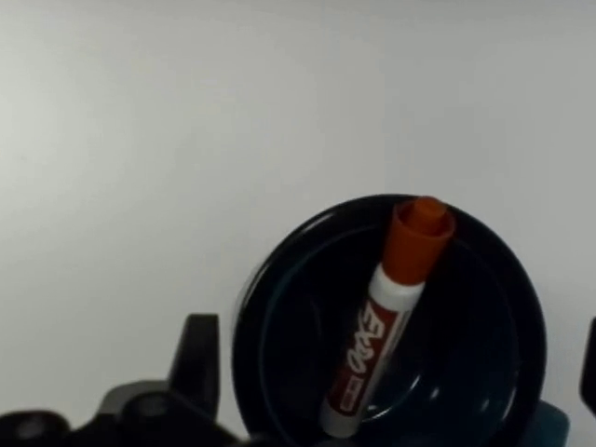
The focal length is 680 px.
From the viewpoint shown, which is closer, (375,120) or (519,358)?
(519,358)

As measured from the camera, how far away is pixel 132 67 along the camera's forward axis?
305 millimetres

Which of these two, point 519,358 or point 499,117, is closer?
point 519,358

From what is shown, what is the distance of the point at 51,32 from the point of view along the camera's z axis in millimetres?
300

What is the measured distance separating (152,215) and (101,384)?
7.7 cm

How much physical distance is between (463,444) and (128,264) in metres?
0.156

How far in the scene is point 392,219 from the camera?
214mm

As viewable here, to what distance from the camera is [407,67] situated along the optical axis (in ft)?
1.068

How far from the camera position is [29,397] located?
285 millimetres

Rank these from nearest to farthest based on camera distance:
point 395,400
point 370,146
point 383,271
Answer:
point 383,271 → point 395,400 → point 370,146

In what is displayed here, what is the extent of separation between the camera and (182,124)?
0.306 metres

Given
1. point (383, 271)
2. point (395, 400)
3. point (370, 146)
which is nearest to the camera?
point (383, 271)

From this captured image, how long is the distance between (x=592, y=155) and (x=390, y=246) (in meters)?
0.172

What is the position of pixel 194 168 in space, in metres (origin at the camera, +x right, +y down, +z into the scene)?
(-0.047, -0.025, 0.305)

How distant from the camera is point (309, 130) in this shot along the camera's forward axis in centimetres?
31.5

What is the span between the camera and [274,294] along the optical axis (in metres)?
0.213

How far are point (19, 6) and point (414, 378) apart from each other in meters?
0.233

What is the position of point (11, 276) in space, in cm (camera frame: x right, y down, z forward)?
(-12.3, 2.3, 28.8)

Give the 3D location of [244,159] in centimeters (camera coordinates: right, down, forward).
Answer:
(-2.4, -2.9, 30.9)

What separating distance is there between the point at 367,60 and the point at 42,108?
0.485 ft

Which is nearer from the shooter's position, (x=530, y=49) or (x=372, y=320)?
(x=372, y=320)

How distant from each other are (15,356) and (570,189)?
266 mm

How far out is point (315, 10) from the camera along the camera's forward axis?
321mm
